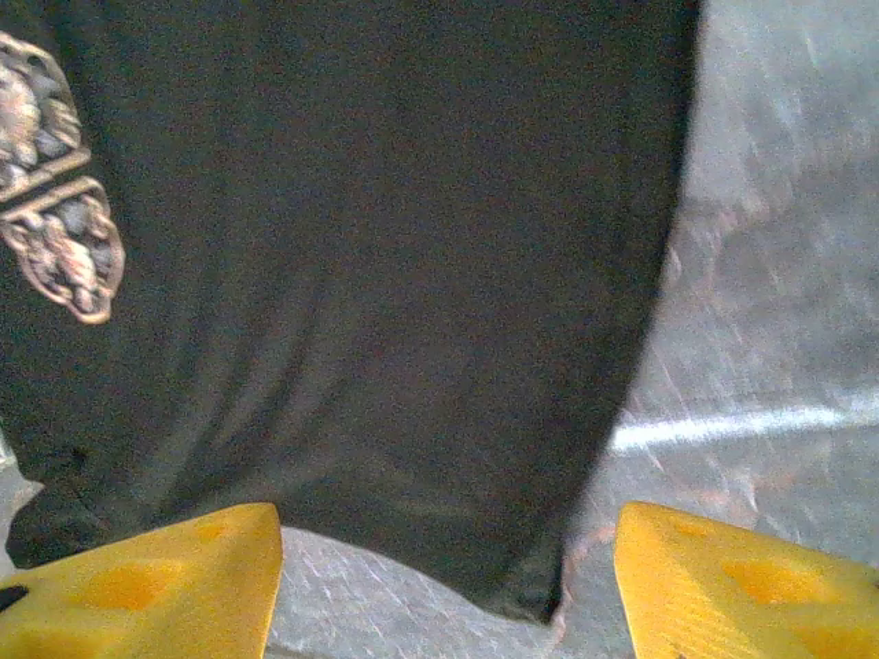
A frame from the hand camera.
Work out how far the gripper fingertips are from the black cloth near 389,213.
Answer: The black cloth near 389,213 is 11.3 cm away.
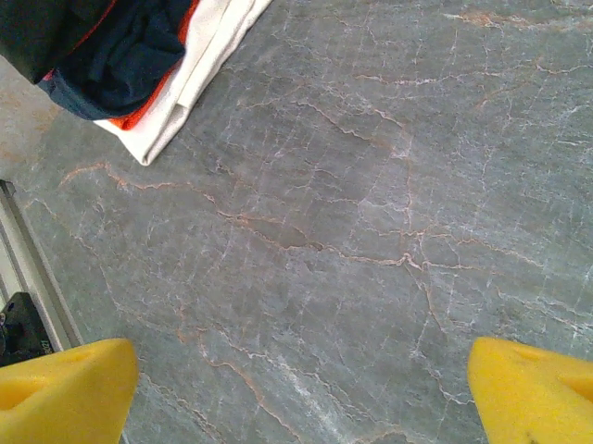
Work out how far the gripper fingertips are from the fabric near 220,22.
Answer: The fabric near 220,22 is 31.4 cm away.
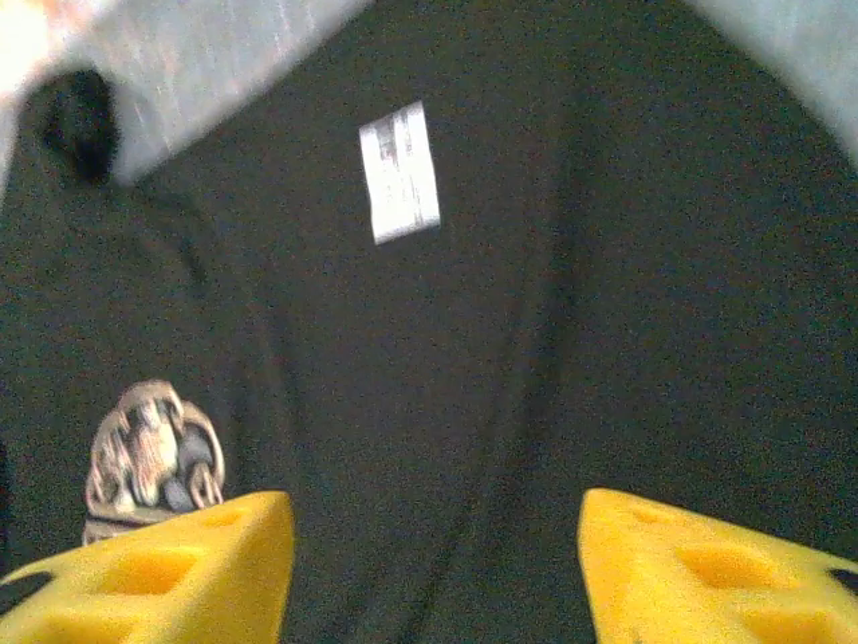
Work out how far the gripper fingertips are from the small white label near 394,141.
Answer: The small white label near 394,141 is 17.4 cm away.
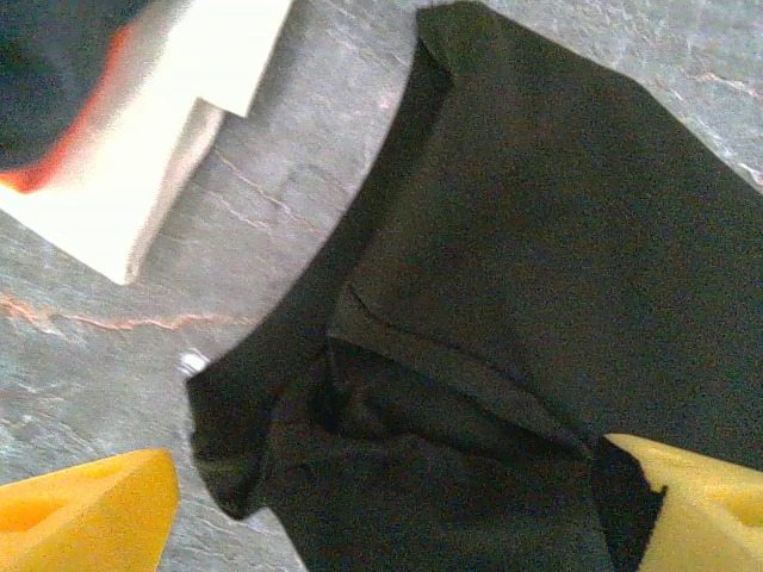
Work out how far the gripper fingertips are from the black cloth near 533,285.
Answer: The black cloth near 533,285 is 9.0 cm away.
